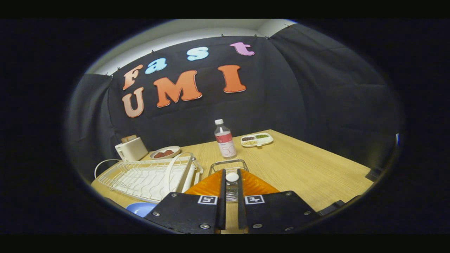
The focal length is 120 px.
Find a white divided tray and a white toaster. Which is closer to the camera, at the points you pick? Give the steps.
White divided tray: at (258, 141), depth ~ 53.2 cm
White toaster: at (132, 150), depth ~ 47.2 cm
Depths: 47.2 < 53.2
Closer: white toaster
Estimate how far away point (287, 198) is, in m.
0.063
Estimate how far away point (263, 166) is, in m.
0.345
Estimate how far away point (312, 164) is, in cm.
27.0
